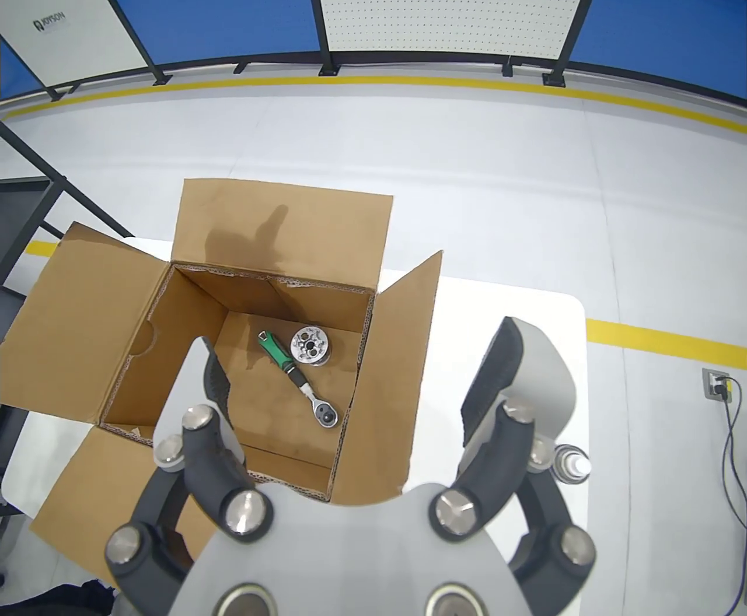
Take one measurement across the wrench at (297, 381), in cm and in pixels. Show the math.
Actual span ≈ 20.0 cm
Opposite edges: (258, 334), (334, 425)
Span in the image = √((334 − 258)² + (425 − 334)²) = 119 px
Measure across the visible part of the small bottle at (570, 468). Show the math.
Actual span ≈ 4.5 cm
Opposite edges: (568, 484), (575, 446)
Span in the image = √((575 − 568)² + (484 − 446)²) = 39 px
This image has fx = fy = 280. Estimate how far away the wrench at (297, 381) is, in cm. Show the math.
Depth = focal length × actual span / span in the image = 280 × 20.0 / 119 = 47.1 cm
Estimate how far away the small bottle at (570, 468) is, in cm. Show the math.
Depth = focal length × actual span / span in the image = 280 × 4.5 / 39 = 32.3 cm
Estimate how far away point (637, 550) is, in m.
0.778
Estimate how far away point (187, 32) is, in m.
1.795
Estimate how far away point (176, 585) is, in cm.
5.6
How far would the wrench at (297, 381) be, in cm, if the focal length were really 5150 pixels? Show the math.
Depth = focal length × actual span / span in the image = 5150 × 20.0 / 119 = 865.5 cm
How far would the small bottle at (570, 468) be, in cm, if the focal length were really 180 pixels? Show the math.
Depth = focal length × actual span / span in the image = 180 × 4.5 / 39 = 20.8 cm
